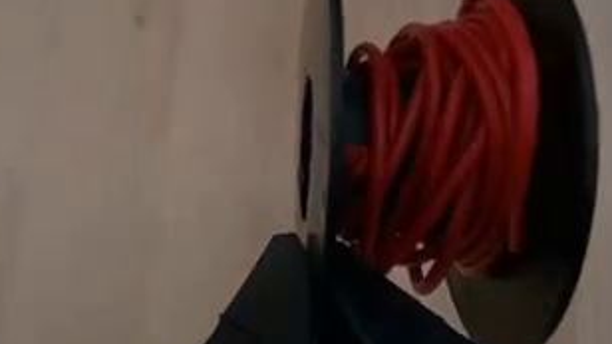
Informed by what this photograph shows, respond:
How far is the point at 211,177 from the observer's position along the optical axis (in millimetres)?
204

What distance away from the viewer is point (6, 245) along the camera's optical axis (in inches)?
7.69

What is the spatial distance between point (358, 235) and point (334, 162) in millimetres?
13

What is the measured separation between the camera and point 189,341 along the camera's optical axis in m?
0.192

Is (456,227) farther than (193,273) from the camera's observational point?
No

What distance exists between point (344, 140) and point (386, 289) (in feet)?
0.107

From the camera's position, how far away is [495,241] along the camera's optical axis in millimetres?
107

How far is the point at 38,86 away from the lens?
208 millimetres

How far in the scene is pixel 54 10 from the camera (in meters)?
0.214

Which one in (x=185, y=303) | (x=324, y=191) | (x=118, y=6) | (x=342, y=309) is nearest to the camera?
(x=342, y=309)

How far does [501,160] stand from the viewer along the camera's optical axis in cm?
10.2

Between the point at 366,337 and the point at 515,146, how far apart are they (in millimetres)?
44

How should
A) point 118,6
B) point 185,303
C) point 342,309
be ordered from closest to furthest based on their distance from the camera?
1. point 342,309
2. point 185,303
3. point 118,6

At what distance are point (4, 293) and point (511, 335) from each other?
0.497 feet

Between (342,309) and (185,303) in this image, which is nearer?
(342,309)

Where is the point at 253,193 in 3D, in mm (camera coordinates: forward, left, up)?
(203, 17, -7)

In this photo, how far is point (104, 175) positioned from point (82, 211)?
13 mm

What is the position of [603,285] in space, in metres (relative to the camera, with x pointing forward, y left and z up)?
(0.202, -0.090, -0.034)

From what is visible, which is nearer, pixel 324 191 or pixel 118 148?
pixel 324 191

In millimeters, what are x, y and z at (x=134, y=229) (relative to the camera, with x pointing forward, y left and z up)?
(199, 54, -18)

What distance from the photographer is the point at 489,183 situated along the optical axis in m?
0.103

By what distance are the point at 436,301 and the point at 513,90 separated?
107 millimetres

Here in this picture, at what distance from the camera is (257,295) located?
0.266ft
